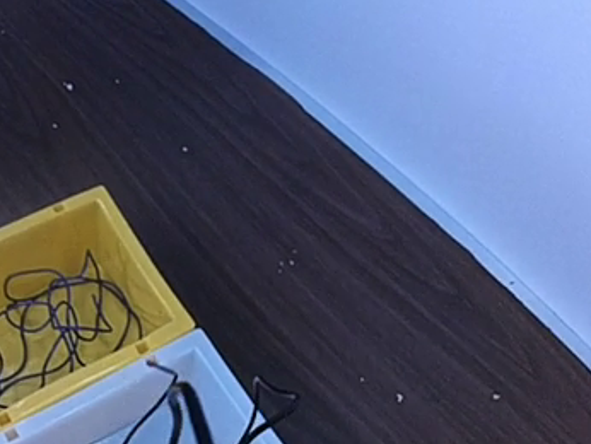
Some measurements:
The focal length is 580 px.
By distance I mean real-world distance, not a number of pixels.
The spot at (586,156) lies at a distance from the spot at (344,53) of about twenty-five centimetres.
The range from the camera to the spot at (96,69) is fifty-five centimetres.
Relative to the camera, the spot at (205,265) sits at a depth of forty-four centimetres.
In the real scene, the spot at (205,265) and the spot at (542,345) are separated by thirty centimetres, point to point.
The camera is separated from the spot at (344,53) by fifty-five centimetres.
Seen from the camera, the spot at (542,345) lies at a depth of forty-eight centimetres.
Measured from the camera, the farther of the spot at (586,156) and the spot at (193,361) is the spot at (586,156).
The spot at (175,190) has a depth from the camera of forty-eight centimetres.
